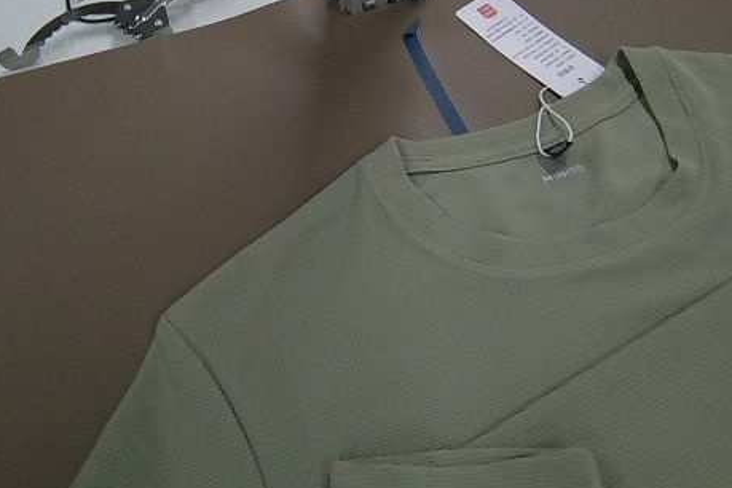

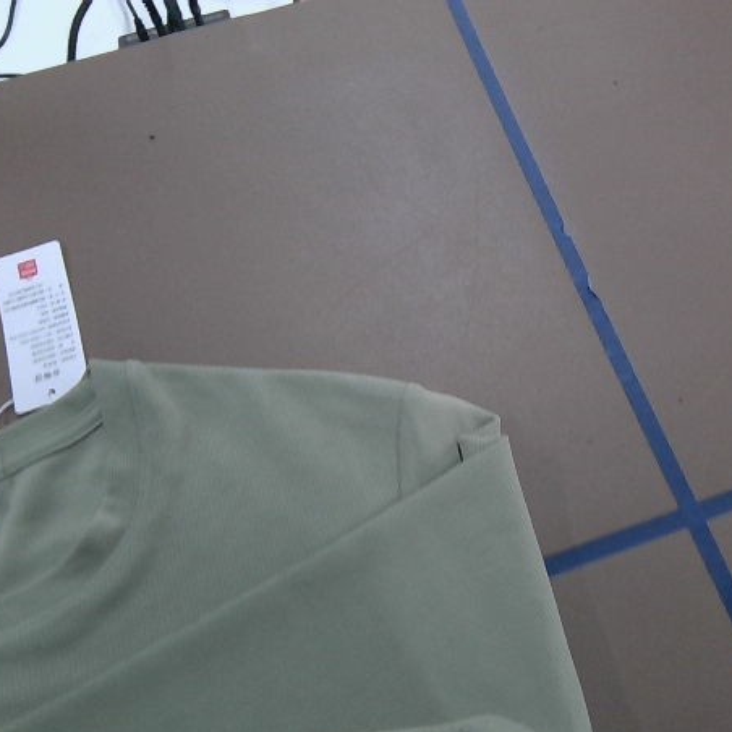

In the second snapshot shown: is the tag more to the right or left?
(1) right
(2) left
2
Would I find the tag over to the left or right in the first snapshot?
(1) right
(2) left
1
